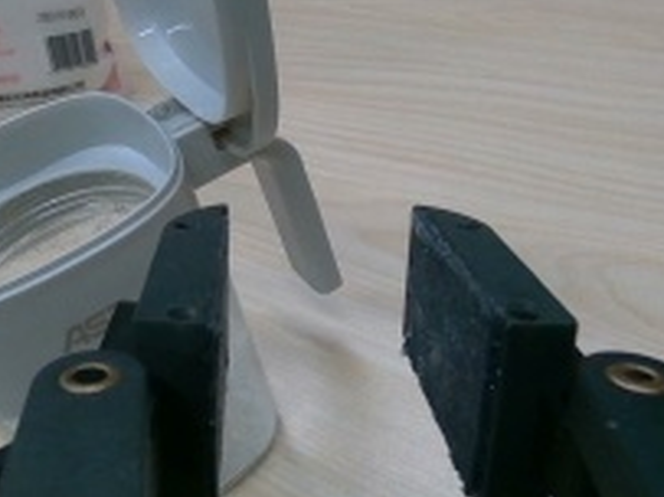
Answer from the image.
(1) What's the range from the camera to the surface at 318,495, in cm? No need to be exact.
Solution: approximately 21 cm
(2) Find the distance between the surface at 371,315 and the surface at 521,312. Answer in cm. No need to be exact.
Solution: approximately 18 cm
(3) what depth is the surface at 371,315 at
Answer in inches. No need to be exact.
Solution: approximately 10 in
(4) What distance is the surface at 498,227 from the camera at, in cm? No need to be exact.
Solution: approximately 28 cm
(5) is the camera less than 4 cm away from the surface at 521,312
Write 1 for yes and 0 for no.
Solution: 0
